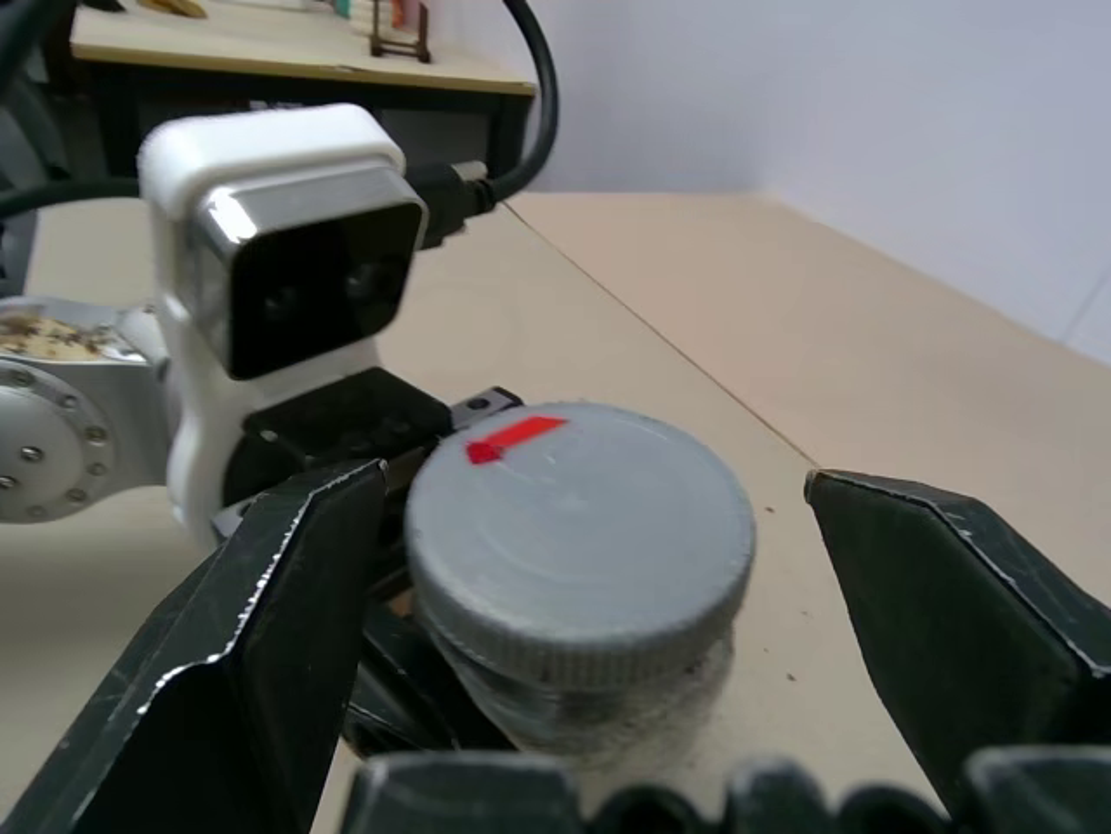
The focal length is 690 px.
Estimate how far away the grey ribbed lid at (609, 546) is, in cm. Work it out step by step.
Actual size: about 4.7 cm
Edges: (408, 546), (754, 546)
Size in the image = 754 - 408 = 346 px
Distance from the camera = focal length * actual size / size in the image = 690 * 4.7 / 346 = 9.4 cm
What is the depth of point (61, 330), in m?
0.195
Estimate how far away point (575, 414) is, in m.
0.116
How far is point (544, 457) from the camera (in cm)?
10.6
